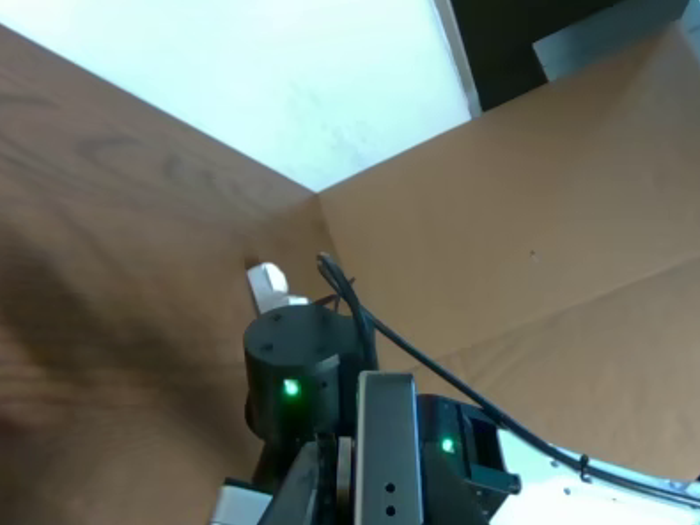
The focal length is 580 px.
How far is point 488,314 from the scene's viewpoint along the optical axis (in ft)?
3.526

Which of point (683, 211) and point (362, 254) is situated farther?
point (362, 254)

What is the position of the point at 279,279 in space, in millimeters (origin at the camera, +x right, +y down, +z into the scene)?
(-94, 23, 790)

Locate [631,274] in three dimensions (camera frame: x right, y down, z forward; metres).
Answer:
(0.505, 0.021, 0.996)

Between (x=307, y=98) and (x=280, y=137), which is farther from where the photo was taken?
(x=280, y=137)

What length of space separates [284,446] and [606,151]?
3.039 feet

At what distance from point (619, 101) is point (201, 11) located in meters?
0.773

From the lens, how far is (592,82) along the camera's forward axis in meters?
1.046

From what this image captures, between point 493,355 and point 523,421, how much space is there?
5.15 inches

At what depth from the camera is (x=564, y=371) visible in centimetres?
102.0

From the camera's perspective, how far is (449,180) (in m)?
1.121

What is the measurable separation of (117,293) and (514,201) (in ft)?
2.515

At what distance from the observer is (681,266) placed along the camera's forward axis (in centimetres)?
97.0

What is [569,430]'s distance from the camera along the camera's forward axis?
1.008m

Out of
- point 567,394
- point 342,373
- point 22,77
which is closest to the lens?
point 342,373

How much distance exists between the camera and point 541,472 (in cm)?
34.2

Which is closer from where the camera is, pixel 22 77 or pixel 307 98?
pixel 22 77

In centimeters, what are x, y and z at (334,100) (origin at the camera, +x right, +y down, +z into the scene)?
(-2.3, -24.5, 87.8)

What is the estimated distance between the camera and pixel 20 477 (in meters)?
0.371

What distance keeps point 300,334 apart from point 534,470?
0.547ft

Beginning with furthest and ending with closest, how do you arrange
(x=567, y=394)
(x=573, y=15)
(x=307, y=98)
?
(x=567, y=394), (x=573, y=15), (x=307, y=98)

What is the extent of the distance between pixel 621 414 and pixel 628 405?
0.066 ft

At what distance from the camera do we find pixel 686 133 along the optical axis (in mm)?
984
